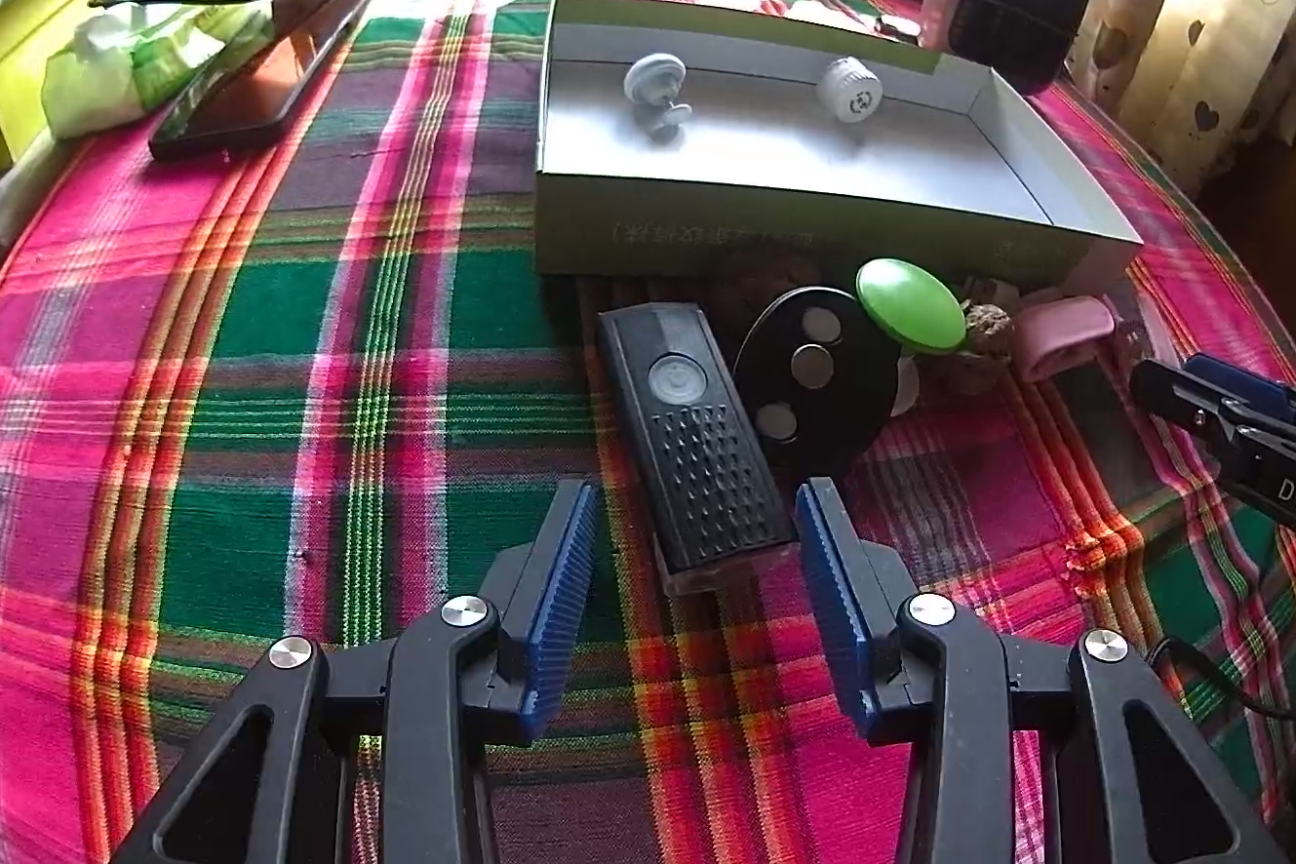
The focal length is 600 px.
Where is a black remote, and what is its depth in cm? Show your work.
Pixel: (695, 430)
Edge pixels: (635, 453), (750, 423)
Span in the image = √((750 - 635)² + (453 - 423)²) = 119 px
True span ≈ 2.5 cm
Depth = focal length × true span / span in the image = 600 × 2.5 / 119 = 12.6 cm
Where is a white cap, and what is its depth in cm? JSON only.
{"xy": [850, 90], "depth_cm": 25.0}
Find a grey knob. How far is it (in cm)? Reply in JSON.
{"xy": [655, 95], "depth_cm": 22.6}
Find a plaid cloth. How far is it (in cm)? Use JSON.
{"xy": [207, 362], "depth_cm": 12.8}
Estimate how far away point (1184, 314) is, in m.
0.245
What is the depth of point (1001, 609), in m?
0.130
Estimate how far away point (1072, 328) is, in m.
0.174
